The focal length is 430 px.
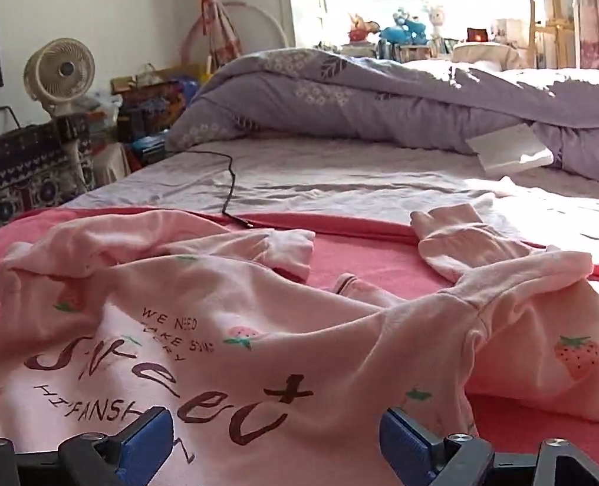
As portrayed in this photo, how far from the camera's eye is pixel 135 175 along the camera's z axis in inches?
34.44

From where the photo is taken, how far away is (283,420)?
202 mm

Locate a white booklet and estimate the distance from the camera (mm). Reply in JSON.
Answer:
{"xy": [508, 149], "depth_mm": 748}

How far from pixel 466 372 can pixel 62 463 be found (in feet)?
0.483

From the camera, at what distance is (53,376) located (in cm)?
23.7

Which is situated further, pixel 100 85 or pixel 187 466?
pixel 100 85

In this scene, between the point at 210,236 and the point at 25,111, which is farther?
the point at 25,111

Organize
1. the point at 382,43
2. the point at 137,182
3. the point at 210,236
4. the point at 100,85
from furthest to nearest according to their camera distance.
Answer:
1. the point at 382,43
2. the point at 100,85
3. the point at 137,182
4. the point at 210,236

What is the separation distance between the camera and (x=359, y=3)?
2.849 metres

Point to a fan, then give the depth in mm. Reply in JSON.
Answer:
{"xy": [60, 73], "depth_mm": 1358}

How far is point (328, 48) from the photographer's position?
2848 millimetres

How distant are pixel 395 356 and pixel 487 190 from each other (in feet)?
1.721

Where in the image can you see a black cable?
[233, 181]

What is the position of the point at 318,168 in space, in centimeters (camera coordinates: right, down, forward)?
(3.4, -13.6, 80.1)

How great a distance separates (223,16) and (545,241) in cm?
248.1

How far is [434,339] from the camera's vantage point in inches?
6.85

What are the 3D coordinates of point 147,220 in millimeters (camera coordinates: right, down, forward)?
(-132, -23, 371)

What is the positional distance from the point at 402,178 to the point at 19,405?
24.78 inches

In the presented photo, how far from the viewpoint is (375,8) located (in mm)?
2824

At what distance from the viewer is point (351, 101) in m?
0.974

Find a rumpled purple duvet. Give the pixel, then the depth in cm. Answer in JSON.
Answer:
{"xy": [505, 99], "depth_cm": 83.7}
